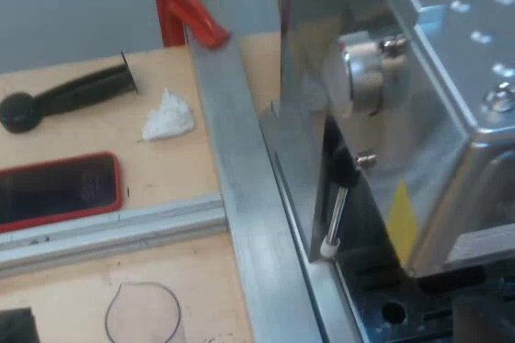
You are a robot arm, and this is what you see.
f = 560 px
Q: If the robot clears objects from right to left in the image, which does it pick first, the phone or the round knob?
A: the round knob
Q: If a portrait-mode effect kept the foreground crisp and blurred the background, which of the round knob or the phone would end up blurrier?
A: the phone
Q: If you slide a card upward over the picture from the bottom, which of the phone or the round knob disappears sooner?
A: the phone
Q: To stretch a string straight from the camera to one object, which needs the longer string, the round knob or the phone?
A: the phone
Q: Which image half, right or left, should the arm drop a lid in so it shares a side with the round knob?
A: right
